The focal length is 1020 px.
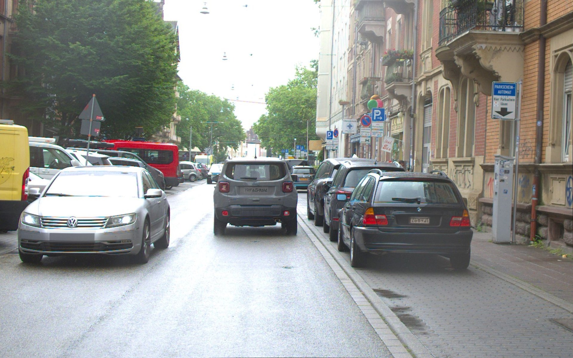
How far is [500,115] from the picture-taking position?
65.9 ft

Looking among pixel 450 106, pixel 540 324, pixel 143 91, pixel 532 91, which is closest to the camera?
pixel 540 324

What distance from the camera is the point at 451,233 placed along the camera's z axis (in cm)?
1415

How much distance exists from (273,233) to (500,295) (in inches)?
391

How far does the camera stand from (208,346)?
8364 mm

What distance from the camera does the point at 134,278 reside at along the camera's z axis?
1312 cm

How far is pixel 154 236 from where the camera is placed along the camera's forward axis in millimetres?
15341

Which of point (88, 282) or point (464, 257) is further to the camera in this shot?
point (464, 257)

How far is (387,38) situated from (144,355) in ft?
137

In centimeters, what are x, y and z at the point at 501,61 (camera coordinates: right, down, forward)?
(440, -230, 2077)

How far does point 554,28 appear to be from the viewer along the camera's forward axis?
63.8 ft

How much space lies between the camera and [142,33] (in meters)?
55.4

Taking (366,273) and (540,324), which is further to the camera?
(366,273)

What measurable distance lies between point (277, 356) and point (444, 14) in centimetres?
2587

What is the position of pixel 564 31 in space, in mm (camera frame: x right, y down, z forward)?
(5183, -2650, 18940)

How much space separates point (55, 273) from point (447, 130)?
1973 centimetres

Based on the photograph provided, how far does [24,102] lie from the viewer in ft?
191

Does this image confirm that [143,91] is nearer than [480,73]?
No

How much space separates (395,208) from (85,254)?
14.9 feet

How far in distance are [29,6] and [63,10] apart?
11.4ft

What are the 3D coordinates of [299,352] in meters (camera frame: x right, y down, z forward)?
(0.12, 1.42, 8.23)

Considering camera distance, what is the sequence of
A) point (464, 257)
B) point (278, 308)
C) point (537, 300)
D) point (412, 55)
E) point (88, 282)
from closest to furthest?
point (278, 308) < point (537, 300) < point (88, 282) < point (464, 257) < point (412, 55)

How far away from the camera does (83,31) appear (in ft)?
176
